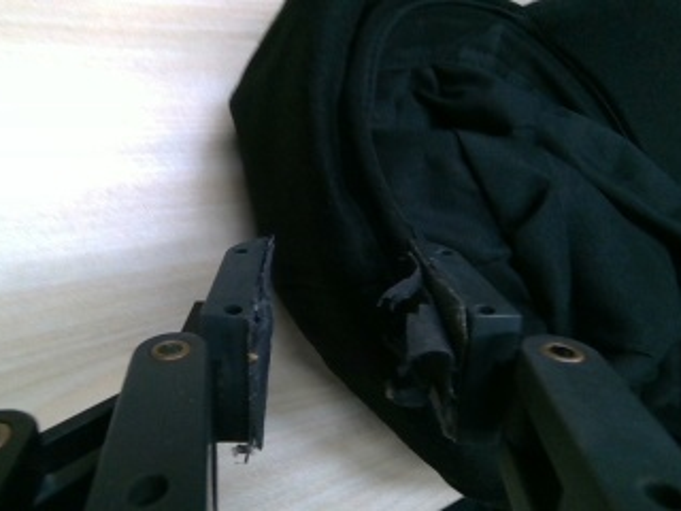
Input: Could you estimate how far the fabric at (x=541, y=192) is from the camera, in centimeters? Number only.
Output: 18.2
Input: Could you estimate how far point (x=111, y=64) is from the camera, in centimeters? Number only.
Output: 15.9
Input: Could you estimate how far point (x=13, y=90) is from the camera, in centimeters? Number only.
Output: 13.9
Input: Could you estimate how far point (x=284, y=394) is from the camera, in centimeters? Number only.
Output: 15.8
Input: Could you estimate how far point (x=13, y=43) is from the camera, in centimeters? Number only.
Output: 14.3
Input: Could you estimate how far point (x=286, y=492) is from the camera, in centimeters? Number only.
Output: 14.9
